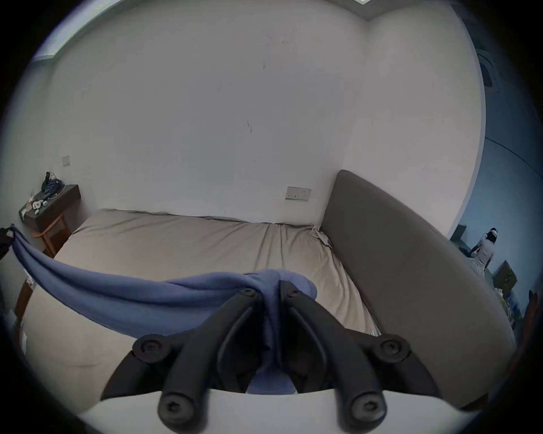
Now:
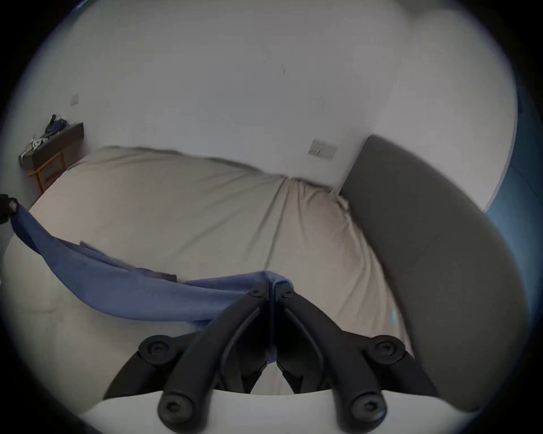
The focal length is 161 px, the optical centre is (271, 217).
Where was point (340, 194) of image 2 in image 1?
[320, 230]
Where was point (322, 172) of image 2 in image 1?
[302, 212]
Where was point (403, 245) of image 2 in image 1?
[375, 274]
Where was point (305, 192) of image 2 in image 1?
[287, 236]
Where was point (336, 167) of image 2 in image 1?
[313, 206]
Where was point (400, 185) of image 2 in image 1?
[368, 220]
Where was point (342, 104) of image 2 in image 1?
[309, 149]
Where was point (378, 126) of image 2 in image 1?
[347, 159]
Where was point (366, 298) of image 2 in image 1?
[344, 324]
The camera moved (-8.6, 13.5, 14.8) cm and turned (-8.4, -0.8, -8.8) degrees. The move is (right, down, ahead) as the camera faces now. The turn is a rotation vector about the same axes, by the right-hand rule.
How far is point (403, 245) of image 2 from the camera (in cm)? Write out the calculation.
In image 1: (375, 274)
Lens distortion: too large to triangulate
Depth ≈ 51.9 cm
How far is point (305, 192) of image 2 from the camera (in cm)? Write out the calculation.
In image 1: (287, 236)
Lens distortion: small
Corrected for the turn = (287, 236) rotated by (8.4, 0.8, 8.8) degrees = (288, 215)
Shift in y = 215 - 192 = 23 px
Pixels from centre = 215 - 217 = -2 px
Depth = (focal length × move down - pixels from centre × move ahead) / shift = (161 × 13.5 - (-2) × 14.8) / 23 = (2173.5 - (-29.6)) / 23 = 2203.1 / 23 = 95.8 cm
